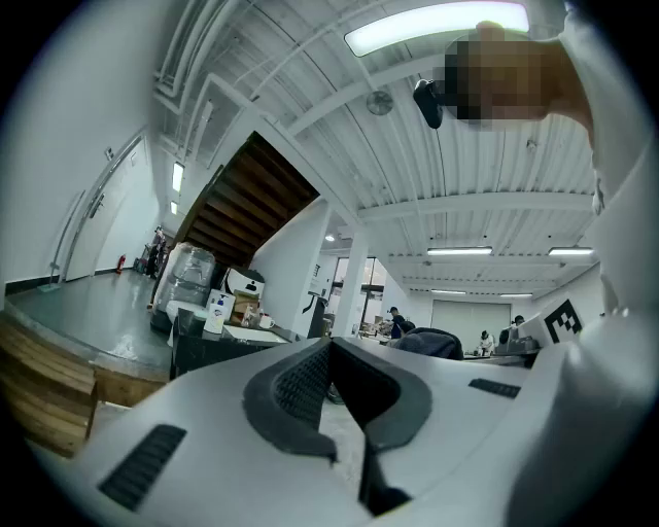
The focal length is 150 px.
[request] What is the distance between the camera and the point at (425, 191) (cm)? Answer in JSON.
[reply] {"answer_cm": 186.0}
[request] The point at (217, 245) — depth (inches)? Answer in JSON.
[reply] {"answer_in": 99.5}
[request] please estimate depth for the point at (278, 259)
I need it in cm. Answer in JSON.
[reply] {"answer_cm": 239.3}
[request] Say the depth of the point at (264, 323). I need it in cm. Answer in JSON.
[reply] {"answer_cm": 118.3}
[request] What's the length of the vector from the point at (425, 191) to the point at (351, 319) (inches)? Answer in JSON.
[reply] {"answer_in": 85.5}
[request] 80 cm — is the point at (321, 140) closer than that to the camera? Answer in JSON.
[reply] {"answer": false}
